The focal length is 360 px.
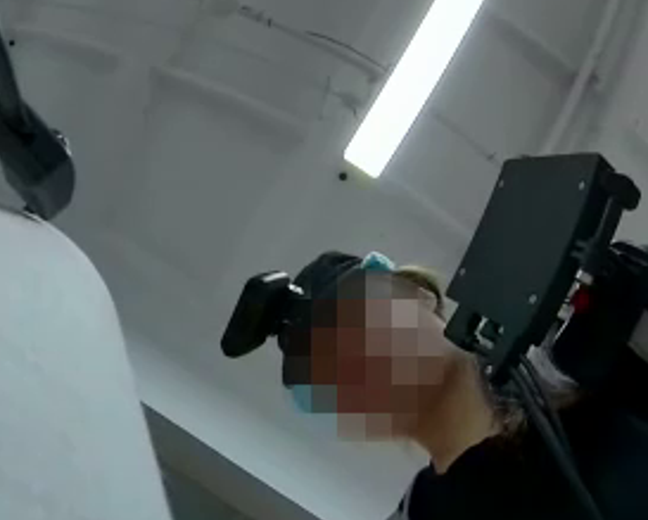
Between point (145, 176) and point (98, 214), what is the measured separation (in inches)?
18.15

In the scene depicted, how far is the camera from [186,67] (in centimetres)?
237.5

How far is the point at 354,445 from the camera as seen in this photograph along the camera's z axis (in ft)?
7.197

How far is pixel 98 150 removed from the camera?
2338 mm

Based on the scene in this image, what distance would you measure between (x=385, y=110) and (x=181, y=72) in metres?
1.502

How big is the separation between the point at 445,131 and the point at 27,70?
3.003 meters

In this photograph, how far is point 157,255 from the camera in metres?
2.423

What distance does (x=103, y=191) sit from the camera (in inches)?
92.74

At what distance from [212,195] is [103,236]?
34.84 inches

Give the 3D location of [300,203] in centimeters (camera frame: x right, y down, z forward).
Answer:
(-14.5, -36.9, 249.0)

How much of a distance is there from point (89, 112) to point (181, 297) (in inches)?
61.44

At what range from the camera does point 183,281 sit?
2.469m

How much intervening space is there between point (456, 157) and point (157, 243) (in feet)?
6.645

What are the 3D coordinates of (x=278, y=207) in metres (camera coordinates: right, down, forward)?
(-0.283, -0.346, 2.487)

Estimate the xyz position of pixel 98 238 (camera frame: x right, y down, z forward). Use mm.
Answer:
(-1617, -253, 2381)

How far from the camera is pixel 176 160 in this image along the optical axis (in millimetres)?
2410

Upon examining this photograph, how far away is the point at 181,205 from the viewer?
2.431m

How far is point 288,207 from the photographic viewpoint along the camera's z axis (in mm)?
2487
